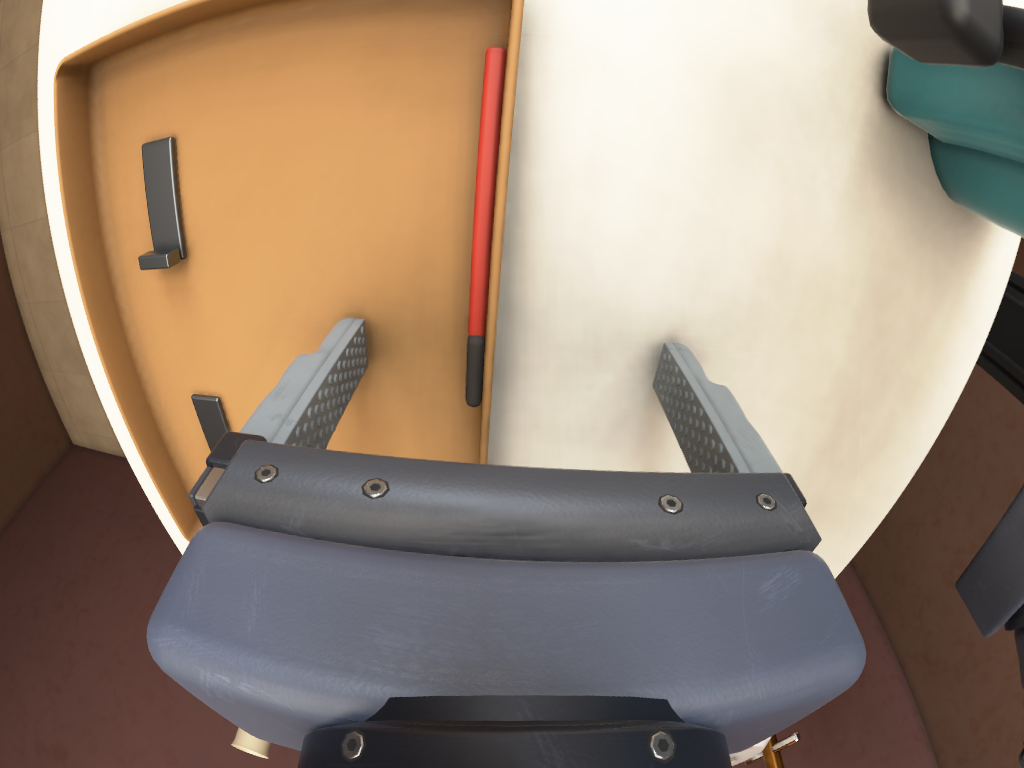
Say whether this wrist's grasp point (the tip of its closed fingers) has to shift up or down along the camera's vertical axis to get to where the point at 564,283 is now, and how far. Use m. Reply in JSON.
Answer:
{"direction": "up", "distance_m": 0.024}

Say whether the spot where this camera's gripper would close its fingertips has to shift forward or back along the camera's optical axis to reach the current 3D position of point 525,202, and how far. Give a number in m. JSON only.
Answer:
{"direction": "back", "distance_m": 0.025}

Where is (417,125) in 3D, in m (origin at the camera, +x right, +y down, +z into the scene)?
(-0.030, -0.081, 0.121)

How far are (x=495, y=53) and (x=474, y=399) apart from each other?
0.364 feet

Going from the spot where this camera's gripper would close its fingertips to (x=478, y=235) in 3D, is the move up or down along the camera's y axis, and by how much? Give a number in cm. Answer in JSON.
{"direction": "up", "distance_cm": 3.2}

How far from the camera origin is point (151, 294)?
0.148 m

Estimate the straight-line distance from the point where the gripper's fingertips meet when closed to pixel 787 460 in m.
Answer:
0.158

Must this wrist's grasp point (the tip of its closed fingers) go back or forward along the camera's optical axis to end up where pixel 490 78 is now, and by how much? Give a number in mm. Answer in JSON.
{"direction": "back", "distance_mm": 60}

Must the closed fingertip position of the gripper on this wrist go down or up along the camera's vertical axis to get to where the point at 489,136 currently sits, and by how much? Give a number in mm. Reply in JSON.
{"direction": "up", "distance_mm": 58}

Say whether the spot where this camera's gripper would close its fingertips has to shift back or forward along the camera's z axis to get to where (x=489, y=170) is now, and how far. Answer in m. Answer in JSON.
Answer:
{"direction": "back", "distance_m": 0.046}

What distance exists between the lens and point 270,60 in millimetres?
105

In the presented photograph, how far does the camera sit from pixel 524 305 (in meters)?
0.159

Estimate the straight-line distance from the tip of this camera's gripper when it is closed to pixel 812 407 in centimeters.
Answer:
14.9

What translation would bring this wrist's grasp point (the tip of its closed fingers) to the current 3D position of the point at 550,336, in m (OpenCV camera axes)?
(0.014, -0.006, 0.002)

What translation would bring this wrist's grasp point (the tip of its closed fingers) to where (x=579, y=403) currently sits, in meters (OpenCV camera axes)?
(0.027, 0.020, 0.018)

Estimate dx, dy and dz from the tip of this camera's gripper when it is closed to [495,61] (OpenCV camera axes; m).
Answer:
(-0.005, -0.077, -0.063)

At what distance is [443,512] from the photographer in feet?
0.221

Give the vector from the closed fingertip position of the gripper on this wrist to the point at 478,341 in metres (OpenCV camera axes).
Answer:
(-0.012, -0.002, -0.021)
